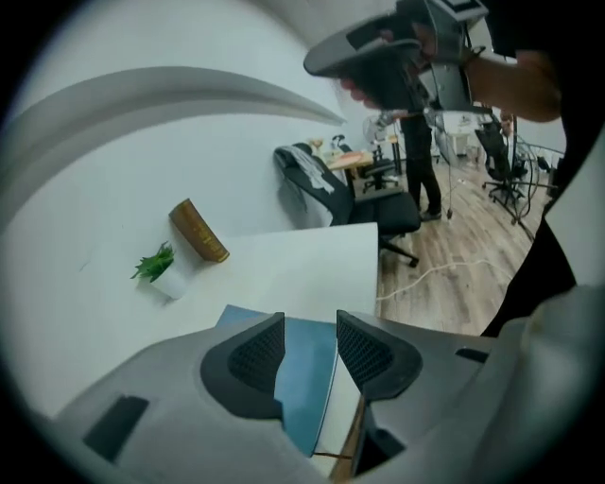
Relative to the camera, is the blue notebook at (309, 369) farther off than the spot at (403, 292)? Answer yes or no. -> No
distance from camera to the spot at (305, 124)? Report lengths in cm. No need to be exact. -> 134 cm
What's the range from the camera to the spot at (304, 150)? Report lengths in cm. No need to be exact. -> 98 cm
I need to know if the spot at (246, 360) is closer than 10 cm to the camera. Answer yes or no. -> Yes
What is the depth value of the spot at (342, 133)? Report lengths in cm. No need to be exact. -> 287 cm
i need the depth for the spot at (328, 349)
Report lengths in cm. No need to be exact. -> 15 cm
